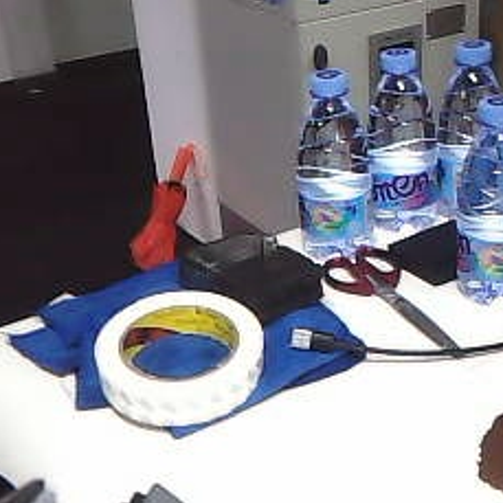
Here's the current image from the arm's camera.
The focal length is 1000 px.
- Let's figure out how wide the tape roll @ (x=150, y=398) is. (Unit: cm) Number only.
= 11.3
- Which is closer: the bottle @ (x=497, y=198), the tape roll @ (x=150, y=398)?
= tape roll
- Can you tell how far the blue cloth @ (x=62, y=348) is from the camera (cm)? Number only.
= 78.1
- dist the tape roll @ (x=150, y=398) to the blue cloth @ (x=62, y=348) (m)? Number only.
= 0.144
